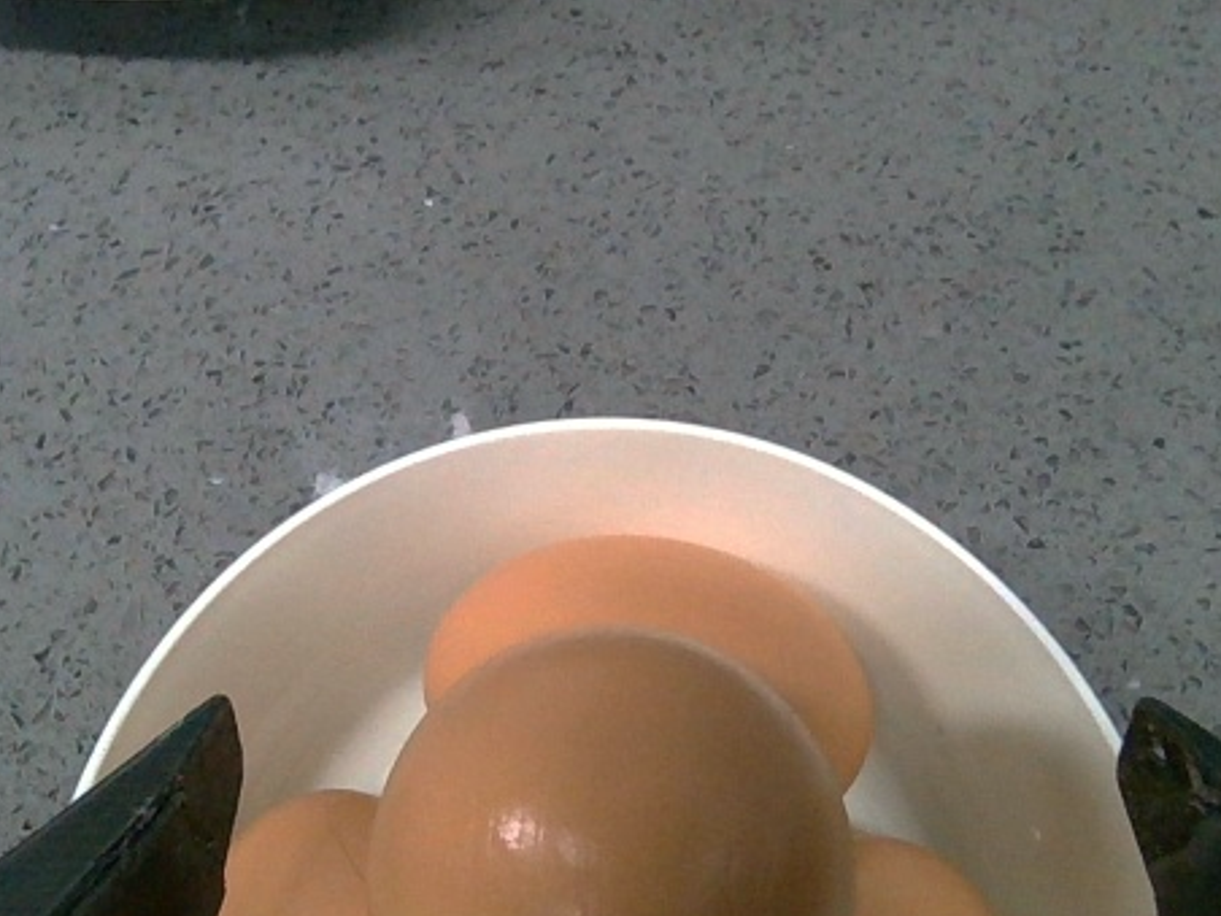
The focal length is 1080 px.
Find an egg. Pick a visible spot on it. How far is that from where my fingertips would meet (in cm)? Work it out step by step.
Where the fingertips would meet: at (660, 729), depth: about 10.0 cm
Egg: at (611, 879), depth: about 7.7 cm
Ahead = object depth - fingertip depth = 7.7 - 10.0 = -2.3 cm
Right of the fingertips: about -0.5 cm
Down from the fingertips: about 0.6 cm
Total distance = sqrt(ahead^2 + right^2 + down^2) = sqrt((-2.3)^2 + (-0.5)^2 + 0.6^2) = 2.4 cm
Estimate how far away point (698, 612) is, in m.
0.127
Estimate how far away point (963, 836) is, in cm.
12.6
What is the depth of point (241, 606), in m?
0.126
